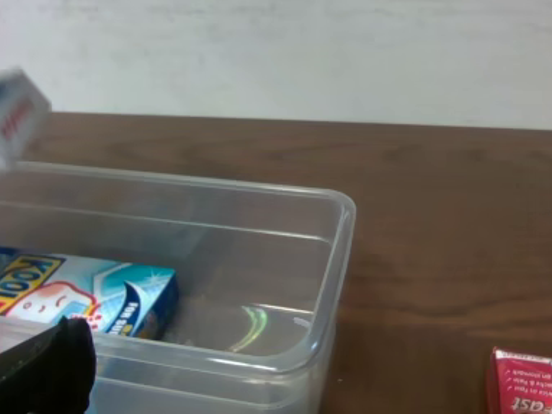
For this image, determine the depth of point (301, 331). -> 31.8 centimeters
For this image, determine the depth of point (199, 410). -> 21.1 centimeters
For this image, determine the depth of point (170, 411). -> 22.0 centimeters
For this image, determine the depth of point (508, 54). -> 50.3 centimeters
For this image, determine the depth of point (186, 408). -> 21.4 centimeters
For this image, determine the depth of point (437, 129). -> 56.7 centimeters
